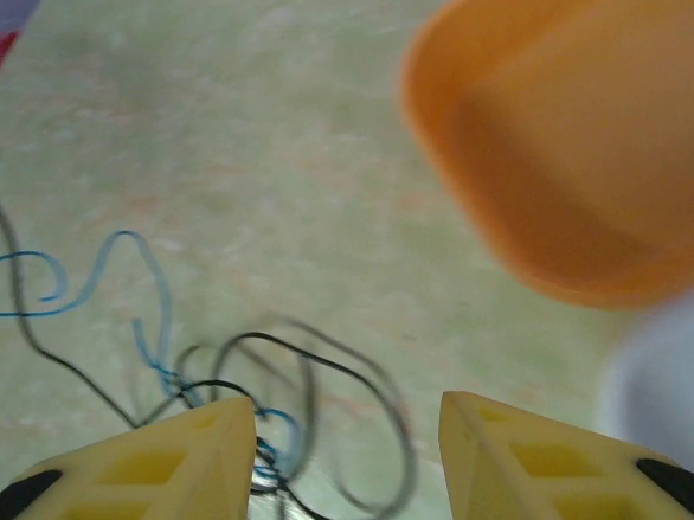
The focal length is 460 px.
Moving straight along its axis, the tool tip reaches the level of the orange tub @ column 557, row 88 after 7.8 inches.
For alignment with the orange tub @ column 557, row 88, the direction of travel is right.
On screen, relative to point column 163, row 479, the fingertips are higher.
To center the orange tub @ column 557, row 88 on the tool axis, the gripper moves 4.8 inches right and 1.6 inches up.
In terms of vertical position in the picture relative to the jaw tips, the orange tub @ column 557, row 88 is further up.
